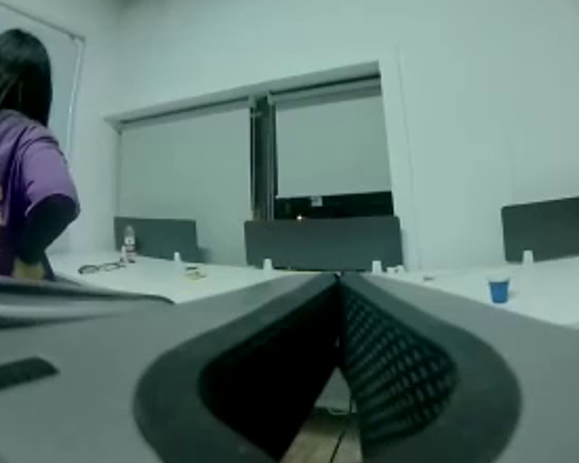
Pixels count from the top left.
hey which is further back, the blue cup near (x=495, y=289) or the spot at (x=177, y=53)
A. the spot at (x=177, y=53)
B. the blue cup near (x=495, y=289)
A

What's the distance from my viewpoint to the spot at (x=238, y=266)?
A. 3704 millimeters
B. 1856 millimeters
B

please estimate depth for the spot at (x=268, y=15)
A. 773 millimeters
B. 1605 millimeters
B

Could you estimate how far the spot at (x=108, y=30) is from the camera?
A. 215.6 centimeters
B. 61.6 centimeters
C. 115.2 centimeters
A

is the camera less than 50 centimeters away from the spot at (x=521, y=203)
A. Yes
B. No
B

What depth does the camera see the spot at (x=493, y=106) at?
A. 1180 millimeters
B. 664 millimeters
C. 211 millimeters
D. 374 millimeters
A

